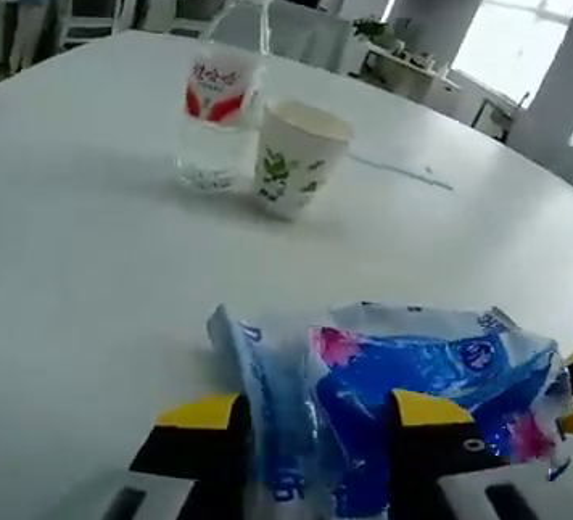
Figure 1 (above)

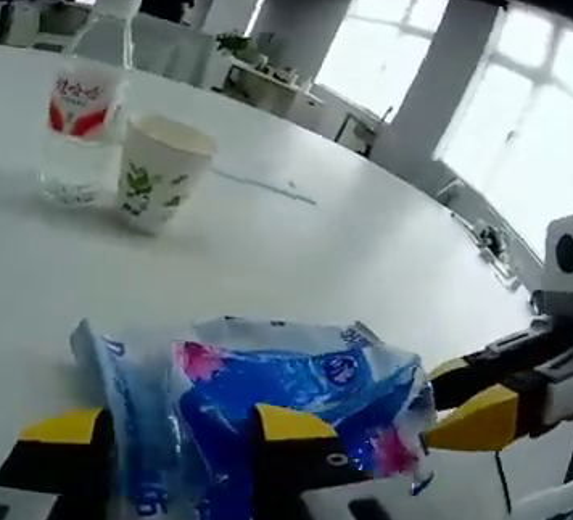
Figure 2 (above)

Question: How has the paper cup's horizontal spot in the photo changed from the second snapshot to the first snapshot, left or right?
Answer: right

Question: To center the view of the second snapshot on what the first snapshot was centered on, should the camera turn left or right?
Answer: left

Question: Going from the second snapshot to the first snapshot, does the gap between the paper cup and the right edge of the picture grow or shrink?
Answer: shrink

